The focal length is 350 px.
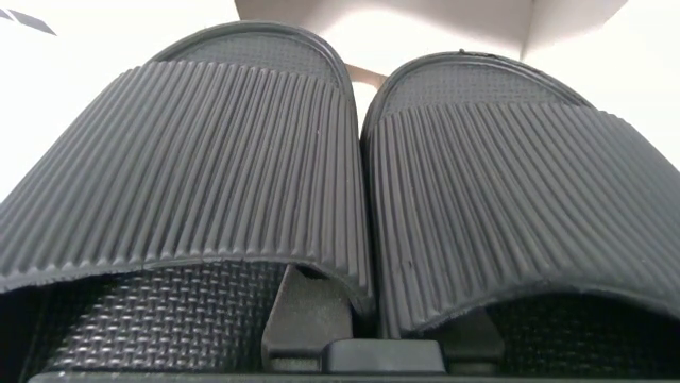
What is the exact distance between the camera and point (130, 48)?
15.95 inches

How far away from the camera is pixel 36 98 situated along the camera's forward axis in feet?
3.619

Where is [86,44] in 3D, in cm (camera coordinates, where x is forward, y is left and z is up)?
(41.4, 29.7, 16.9)

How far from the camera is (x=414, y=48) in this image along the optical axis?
43.7 centimetres

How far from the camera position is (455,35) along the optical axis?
441mm

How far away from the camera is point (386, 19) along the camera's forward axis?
1.446 feet

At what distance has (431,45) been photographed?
1.439 ft

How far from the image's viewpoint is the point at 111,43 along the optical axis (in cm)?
40.3

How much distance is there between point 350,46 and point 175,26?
0.197 meters

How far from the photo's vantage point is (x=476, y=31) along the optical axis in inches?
17.29

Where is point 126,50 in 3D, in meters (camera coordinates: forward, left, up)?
(0.412, 0.248, 0.161)

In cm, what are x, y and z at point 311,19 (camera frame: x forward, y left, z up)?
(44.4, 3.4, 21.2)

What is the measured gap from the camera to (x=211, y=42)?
0.122 metres
